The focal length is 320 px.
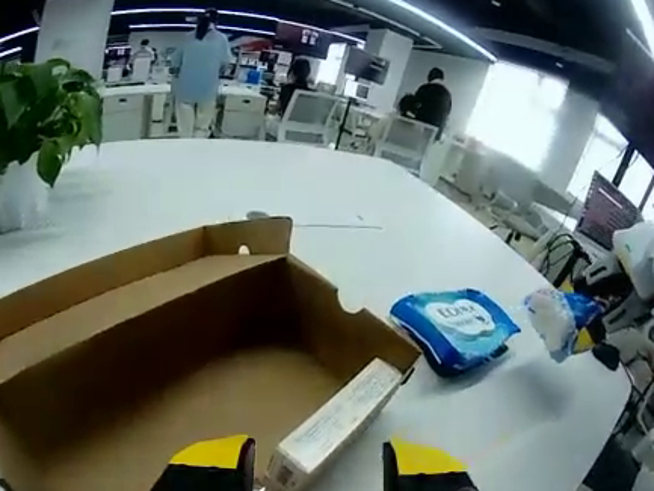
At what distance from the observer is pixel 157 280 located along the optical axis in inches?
11.80

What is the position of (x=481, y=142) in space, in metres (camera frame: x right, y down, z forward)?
(2.275, -1.604, 4.206)

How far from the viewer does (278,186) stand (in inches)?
27.37

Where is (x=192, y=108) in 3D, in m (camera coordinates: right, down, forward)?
(-1.110, -1.204, 2.358)

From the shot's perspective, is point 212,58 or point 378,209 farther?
point 212,58

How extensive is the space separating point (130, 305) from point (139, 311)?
29mm

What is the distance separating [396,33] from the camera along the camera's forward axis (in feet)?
15.371

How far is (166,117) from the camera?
255.0cm

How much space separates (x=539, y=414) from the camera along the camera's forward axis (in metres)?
0.298

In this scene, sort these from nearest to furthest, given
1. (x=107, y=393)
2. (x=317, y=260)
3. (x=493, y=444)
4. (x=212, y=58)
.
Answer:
(x=107, y=393)
(x=493, y=444)
(x=317, y=260)
(x=212, y=58)

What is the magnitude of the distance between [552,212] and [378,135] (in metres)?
1.526

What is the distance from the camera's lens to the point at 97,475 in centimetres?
14.2

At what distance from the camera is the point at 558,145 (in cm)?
339.7

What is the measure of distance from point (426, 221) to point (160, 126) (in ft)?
10.295

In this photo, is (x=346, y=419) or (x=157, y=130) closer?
(x=346, y=419)

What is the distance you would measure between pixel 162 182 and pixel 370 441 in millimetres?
609

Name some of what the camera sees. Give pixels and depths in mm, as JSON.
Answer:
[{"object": "white tabletop", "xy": [426, 240], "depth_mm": 644}]

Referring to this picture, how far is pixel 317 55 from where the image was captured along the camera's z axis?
111.36 inches
